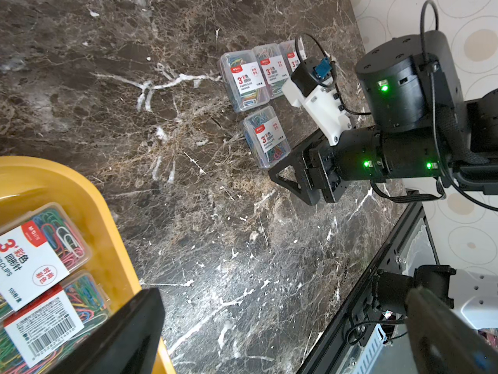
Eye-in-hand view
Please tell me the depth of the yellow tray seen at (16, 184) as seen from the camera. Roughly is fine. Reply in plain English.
184 millimetres or so.

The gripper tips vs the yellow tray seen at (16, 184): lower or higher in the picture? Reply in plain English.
The gripper tips are lower in the picture.

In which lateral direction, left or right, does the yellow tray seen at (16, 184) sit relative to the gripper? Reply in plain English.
Left, I think.

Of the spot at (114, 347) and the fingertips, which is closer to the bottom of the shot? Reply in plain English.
The spot at (114, 347) is closer to the bottom edge than the fingertips.

